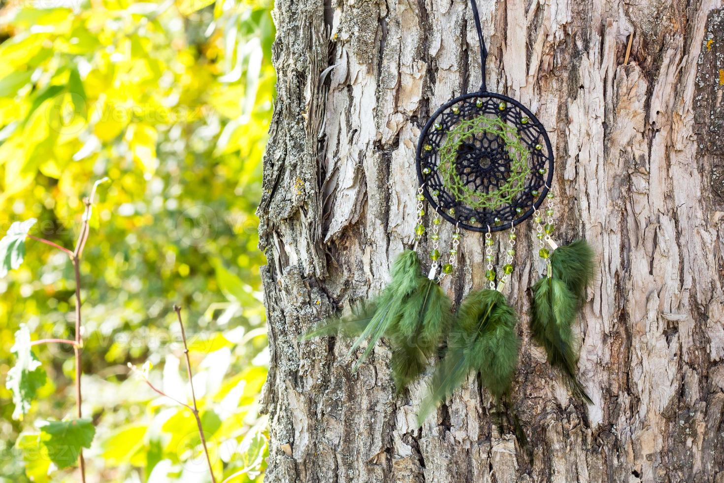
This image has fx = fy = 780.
Which is the far one, the green leaf at (24, 373) or the silver chain at (489, 258)? -> The green leaf lies farther out.
Would a 1.7 cm slot accommodate the green leaf at (24, 373) widthwise? Write 1 for yes and 0 for no. -> 0
Teleop here, how wide is the green crochet spiral at (513, 154) so I can set the jaws in centimeters? -> 7.6 cm wide.
Measure the width of the silver chain at (489, 258) from the image. In centimeters, please. -> Roughly 0.6 cm.
Can you measure the green crochet spiral at (513, 154) to the green feather at (399, 321) in centimeters? -> Somewhere around 16.3 cm.
